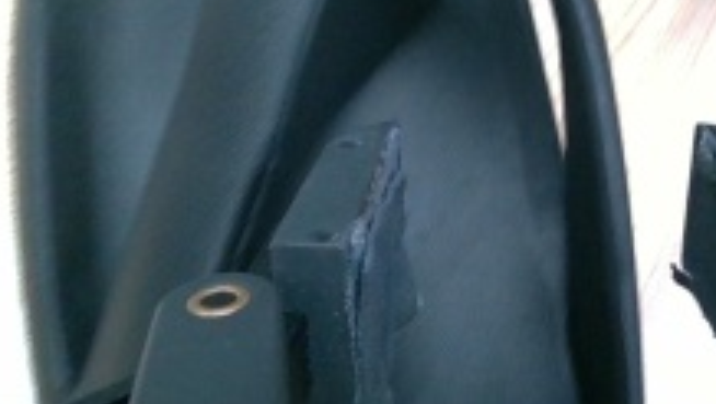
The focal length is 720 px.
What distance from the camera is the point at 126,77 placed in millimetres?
160

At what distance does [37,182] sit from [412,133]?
7.7 centimetres

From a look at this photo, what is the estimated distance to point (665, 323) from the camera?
0.543 feet

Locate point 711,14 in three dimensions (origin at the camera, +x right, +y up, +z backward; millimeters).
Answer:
(104, 56, -196)

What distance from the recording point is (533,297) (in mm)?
158

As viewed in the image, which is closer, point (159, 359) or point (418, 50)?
point (159, 359)

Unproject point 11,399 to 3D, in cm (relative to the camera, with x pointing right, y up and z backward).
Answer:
(-6.4, -3.7, -14.7)

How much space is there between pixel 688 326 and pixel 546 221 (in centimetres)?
4.5

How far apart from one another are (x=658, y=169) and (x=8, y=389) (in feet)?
0.503

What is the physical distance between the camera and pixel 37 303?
0.147m

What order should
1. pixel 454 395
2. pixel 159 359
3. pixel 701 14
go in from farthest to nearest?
pixel 701 14, pixel 454 395, pixel 159 359

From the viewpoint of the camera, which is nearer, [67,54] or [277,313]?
[277,313]

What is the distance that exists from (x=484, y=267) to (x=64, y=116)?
0.095m

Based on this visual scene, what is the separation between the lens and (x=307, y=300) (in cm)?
7.4

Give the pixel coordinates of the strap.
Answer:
(569, 44)

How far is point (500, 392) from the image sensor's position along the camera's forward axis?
0.150m

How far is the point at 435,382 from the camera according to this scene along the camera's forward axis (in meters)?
0.149

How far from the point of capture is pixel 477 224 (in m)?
0.161
